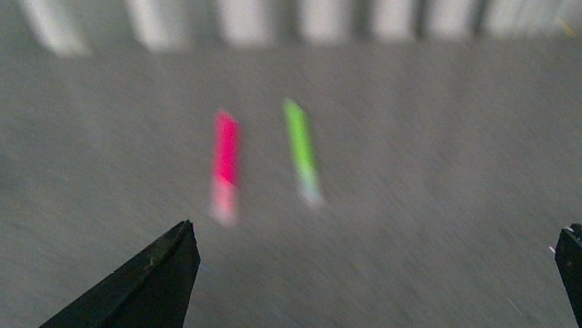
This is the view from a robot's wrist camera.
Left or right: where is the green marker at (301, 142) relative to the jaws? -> left
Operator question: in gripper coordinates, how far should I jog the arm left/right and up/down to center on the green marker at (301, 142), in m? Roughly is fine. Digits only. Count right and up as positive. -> (-0.04, -0.17)
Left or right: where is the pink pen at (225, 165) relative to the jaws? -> left
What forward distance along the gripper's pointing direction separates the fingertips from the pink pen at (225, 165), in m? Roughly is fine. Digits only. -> 0.28
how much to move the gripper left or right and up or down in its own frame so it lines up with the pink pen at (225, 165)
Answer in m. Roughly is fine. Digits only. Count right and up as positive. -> (-0.12, -0.17)
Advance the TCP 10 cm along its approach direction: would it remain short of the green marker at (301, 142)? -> yes
